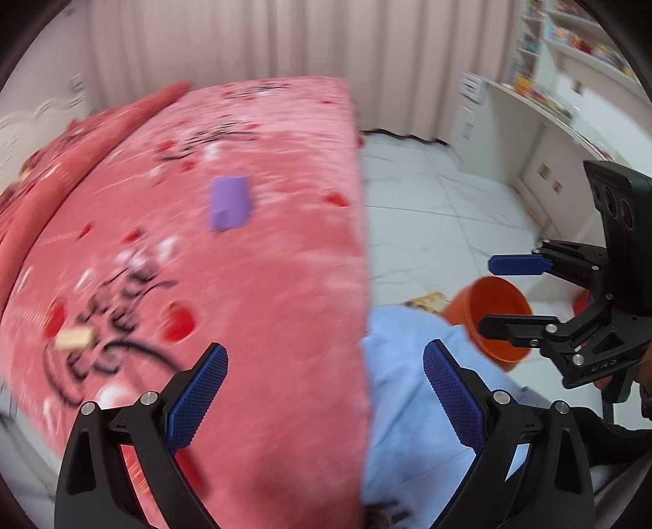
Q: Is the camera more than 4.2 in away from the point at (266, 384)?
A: Yep.
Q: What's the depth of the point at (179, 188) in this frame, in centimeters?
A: 40.8 cm.
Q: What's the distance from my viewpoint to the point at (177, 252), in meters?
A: 0.309 m.
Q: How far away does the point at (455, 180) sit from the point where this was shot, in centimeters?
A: 137.0 cm.
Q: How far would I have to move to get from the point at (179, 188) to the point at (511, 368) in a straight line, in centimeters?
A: 75.8 cm.
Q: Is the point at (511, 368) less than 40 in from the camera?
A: Yep.
